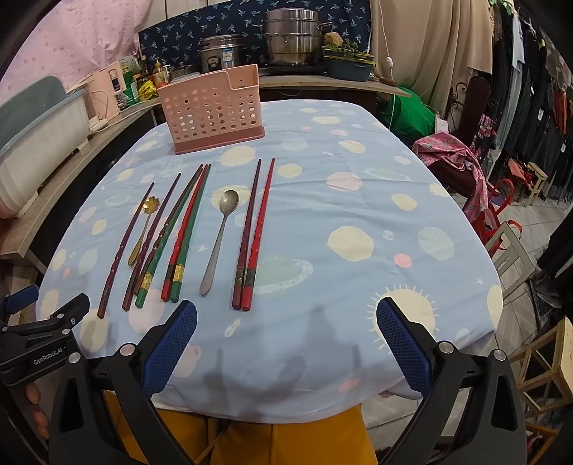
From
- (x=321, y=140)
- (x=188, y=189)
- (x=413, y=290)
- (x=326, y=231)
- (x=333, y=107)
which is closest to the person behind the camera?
(x=413, y=290)

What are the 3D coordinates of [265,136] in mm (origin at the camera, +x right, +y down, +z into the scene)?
(-42, -200, 392)

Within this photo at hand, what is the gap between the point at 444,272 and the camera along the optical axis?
0.188 metres

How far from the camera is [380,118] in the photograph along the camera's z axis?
3.113 feet

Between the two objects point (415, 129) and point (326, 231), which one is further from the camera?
point (415, 129)

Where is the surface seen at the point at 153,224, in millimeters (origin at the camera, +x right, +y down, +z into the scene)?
(-175, -21, 251)

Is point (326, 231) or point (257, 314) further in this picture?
point (326, 231)

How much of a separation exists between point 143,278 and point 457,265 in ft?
1.116

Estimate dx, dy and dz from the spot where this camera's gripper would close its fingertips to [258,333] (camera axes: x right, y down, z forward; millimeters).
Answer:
(-24, 38, 37)

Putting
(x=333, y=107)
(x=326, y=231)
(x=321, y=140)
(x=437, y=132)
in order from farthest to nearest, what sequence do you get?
(x=437, y=132)
(x=333, y=107)
(x=321, y=140)
(x=326, y=231)

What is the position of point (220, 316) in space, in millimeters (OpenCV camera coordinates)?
(-58, 65, 176)

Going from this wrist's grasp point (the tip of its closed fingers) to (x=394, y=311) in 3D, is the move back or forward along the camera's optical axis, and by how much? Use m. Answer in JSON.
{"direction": "back", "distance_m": 0.036}

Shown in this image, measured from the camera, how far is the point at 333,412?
0.432ft

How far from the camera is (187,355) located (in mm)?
151

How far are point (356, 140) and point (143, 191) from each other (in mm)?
389

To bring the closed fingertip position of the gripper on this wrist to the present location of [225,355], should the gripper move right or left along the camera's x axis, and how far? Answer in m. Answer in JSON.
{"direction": "left", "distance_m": 0.051}

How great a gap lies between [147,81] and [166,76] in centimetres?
13.4

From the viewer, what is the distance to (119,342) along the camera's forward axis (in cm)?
15.4

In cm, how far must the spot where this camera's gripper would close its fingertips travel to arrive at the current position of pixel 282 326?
5.2

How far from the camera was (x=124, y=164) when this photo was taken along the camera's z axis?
389mm

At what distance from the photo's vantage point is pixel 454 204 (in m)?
0.255

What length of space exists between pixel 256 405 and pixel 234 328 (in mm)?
66

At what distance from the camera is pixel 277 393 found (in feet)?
0.447

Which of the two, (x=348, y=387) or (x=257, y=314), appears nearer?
(x=348, y=387)

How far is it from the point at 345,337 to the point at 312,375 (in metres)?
0.040

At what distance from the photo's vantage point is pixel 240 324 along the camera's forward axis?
0.171 meters

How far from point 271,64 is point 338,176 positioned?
94.7 centimetres
